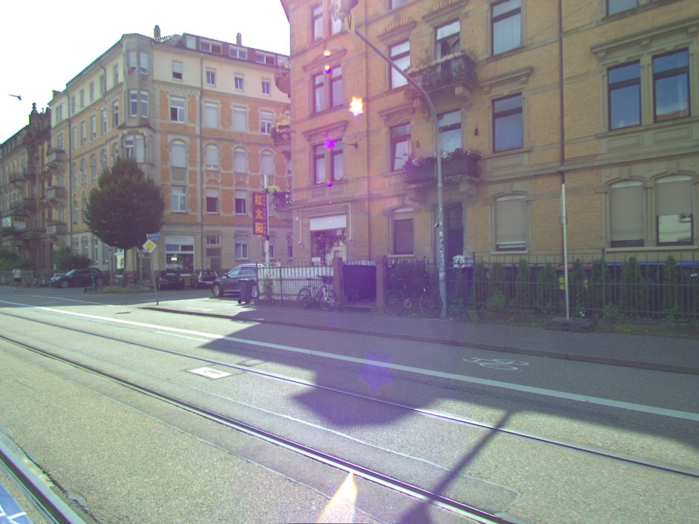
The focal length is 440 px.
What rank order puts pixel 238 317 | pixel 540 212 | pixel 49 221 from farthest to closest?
pixel 49 221, pixel 540 212, pixel 238 317

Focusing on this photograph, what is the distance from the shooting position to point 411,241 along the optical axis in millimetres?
19209

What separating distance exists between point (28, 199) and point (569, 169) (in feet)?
191

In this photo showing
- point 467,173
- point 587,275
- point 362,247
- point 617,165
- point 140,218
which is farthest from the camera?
point 140,218

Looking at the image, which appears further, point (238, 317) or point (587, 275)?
point (238, 317)

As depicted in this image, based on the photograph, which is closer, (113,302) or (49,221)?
(113,302)

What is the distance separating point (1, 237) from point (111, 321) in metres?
56.0

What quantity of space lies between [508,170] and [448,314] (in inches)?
301

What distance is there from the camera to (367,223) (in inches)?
796

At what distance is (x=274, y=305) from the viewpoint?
15.5 m

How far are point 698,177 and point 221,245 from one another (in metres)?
33.4

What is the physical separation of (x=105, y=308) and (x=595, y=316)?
1681 centimetres

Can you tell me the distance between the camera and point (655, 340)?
803cm

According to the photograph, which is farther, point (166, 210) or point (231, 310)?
point (166, 210)

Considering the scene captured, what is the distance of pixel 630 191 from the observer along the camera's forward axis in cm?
1413

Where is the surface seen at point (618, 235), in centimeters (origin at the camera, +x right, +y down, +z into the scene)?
(855, -84, 1436)

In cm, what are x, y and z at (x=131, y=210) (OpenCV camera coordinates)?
(-1501, -347, 2922)

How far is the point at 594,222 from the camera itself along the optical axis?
14.6 metres

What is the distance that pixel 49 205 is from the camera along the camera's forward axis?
47.7 meters

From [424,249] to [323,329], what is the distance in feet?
29.6

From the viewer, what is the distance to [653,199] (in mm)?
13634

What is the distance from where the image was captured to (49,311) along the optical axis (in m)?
15.4

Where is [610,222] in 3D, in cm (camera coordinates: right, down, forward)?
(830, -124, 1438)
